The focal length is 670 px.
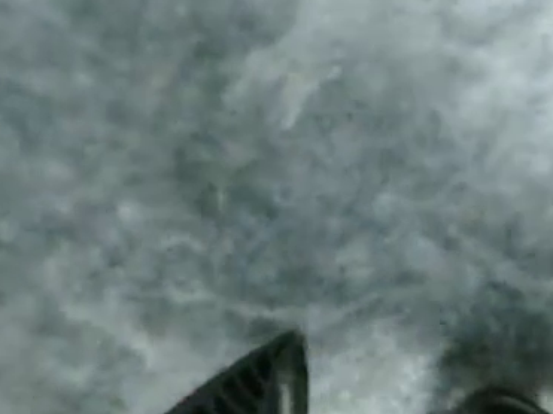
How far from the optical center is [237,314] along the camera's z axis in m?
0.118

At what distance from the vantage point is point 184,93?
4.41 inches

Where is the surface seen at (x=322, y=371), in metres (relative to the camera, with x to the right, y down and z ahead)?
(0.008, 0.029, 0.118)

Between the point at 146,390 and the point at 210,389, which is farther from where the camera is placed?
the point at 146,390

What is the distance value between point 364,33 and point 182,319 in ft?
0.190

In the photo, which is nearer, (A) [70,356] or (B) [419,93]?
(B) [419,93]

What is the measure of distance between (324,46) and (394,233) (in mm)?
32

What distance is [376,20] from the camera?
10.4cm

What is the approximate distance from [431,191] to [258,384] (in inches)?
1.62

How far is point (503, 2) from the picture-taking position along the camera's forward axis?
9.9 centimetres

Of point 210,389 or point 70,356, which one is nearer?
point 210,389

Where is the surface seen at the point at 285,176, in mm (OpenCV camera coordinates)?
(1, -5, 112)

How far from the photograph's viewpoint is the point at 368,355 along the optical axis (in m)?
0.115

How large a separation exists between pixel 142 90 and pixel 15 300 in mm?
45

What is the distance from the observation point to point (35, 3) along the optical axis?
0.114 metres

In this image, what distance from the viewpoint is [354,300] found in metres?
0.114

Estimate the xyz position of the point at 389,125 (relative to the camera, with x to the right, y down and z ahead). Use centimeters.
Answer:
(1.8, -1.3, 10.6)

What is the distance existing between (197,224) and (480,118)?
0.050 metres

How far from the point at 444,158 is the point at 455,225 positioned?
0.44 inches

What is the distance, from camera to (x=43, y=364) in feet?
0.420

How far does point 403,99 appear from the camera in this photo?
105 millimetres
